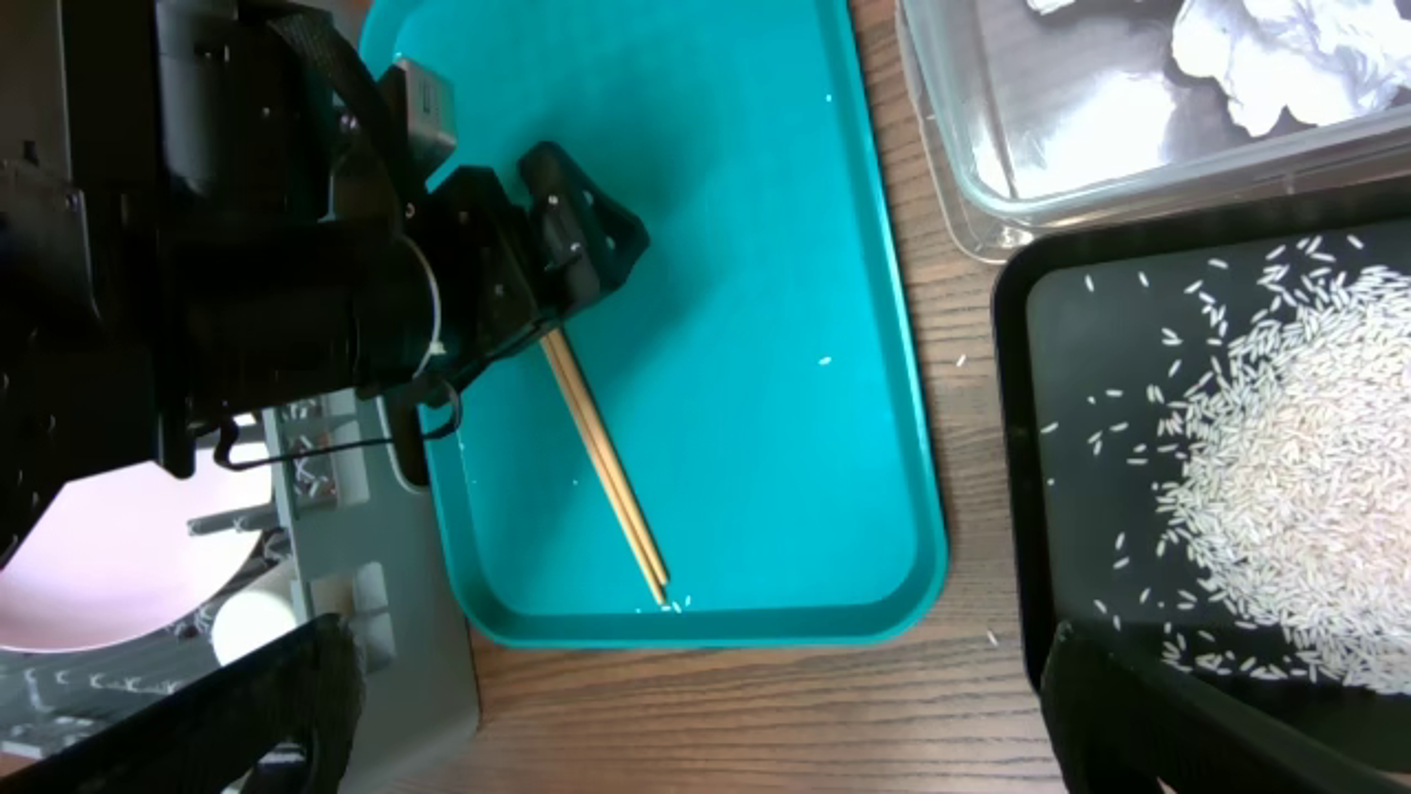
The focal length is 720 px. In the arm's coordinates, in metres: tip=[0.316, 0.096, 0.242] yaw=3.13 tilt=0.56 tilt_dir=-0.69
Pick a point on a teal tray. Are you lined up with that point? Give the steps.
Teal tray: at (746, 360)
Where the gripper would land: (946, 430)
Error right in the picture ~ -0.095 m
Error up in the picture ~ 0.028 m
Picture right, in the arm's axes = (cos(yaw), sin(yaw)) = (cos(3.13), sin(3.13)) = (-1.000, 0.012)
Picture up, in the arm's axes = (-sin(yaw), cos(yaw)) = (-0.012, -1.000)
Move = error right * picture right + error up * picture up = -0.095 * (-1.000, 0.012) + 0.028 * (-0.012, -1.000) = (0.095, -0.029) m
Target = tip + move = (0.316, 0.096) + (0.095, -0.029) = (0.411, 0.067) m
Length of the move = sqrt(0.095**2 + (-0.029)**2) = 0.099 m
Lined up (within 0.02 m)? 0.099 >= 0.02, so no
